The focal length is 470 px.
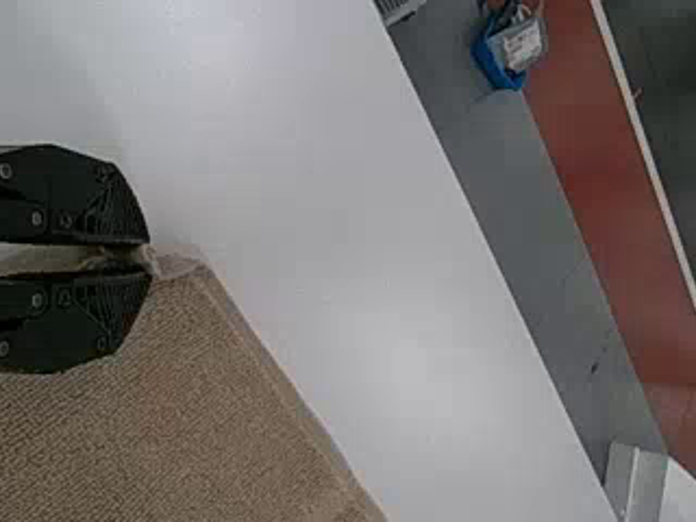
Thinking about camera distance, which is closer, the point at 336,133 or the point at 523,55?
the point at 336,133

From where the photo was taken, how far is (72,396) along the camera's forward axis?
179 millimetres

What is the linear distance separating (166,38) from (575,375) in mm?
2126

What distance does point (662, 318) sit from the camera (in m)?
2.56

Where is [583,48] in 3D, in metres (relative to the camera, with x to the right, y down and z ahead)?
(1.079, -0.978, 2.256)

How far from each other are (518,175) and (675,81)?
182.9 centimetres

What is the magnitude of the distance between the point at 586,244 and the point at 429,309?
6.754ft

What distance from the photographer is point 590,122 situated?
7.319 ft

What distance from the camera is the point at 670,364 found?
259.9cm

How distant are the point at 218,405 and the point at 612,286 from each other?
2385mm

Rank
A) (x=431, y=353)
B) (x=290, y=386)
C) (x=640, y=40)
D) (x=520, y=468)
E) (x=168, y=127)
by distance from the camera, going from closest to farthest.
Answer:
1. (x=168, y=127)
2. (x=290, y=386)
3. (x=431, y=353)
4. (x=520, y=468)
5. (x=640, y=40)

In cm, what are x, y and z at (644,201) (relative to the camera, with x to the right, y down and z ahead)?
(151.3, -30.8, 254.7)

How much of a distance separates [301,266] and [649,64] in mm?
3162

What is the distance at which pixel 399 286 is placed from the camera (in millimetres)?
289

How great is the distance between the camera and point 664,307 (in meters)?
2.60

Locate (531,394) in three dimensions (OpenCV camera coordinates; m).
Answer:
(0.137, 0.101, 0.369)

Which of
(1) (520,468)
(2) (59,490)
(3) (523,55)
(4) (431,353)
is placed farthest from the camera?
(3) (523,55)

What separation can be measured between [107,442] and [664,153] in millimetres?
3233

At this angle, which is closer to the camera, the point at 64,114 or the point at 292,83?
the point at 64,114

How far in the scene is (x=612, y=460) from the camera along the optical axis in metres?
2.08

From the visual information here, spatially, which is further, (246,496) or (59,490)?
(246,496)

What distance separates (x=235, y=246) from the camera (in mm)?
223

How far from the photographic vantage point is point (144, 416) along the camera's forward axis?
19.4cm
